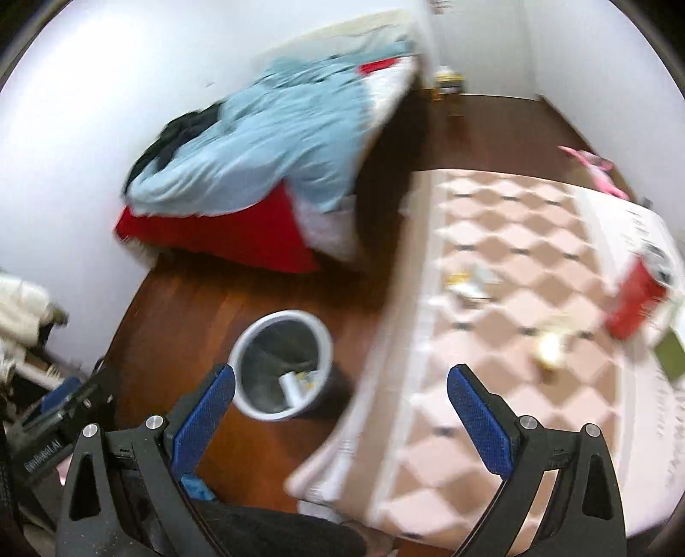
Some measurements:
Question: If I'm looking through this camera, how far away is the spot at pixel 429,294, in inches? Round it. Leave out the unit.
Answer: 12

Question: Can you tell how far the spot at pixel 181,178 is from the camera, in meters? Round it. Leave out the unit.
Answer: 0.70

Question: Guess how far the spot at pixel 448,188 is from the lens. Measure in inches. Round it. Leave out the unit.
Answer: 16

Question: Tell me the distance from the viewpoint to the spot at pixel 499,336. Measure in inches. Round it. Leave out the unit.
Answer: 10

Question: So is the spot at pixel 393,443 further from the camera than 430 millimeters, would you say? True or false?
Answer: false

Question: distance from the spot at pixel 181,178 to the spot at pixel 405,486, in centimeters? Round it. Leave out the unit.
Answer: 95

